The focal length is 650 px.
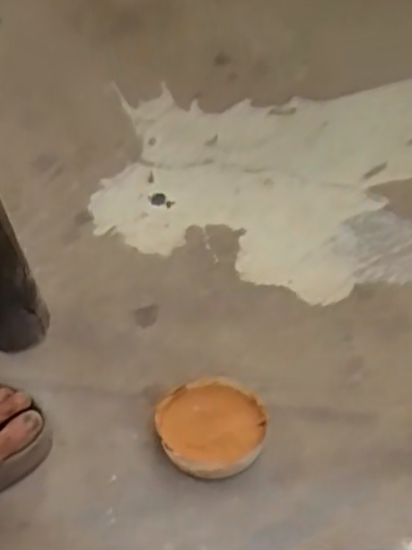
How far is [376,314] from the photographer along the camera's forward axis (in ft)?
2.17

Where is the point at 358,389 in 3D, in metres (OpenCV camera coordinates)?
(0.146, 0.110, 0.613)

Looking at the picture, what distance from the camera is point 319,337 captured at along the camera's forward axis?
2.132ft

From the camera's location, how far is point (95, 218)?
755 mm

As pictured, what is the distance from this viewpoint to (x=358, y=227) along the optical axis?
725mm

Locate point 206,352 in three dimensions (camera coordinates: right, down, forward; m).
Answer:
(0.000, 0.078, 0.645)

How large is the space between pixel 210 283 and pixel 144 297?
72mm

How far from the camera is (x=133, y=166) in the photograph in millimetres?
799

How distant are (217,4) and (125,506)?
26.56 inches

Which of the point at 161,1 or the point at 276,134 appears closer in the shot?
the point at 276,134

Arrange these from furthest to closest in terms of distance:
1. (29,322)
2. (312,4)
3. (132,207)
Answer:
1. (312,4)
2. (132,207)
3. (29,322)

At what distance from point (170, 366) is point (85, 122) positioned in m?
0.37

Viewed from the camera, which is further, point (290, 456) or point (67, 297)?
point (67, 297)

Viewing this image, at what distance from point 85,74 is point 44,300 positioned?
1.182ft

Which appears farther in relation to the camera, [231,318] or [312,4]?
[312,4]

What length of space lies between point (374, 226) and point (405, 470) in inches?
10.73

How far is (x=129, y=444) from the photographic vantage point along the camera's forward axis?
59.0 centimetres

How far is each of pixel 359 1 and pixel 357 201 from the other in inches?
10.76

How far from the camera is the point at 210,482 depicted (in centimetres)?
56.3

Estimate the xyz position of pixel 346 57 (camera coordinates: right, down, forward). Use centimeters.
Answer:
(16.8, -25.0, 86.0)

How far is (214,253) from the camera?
727 mm

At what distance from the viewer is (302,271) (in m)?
0.70

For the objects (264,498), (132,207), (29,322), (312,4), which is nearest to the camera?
(264,498)
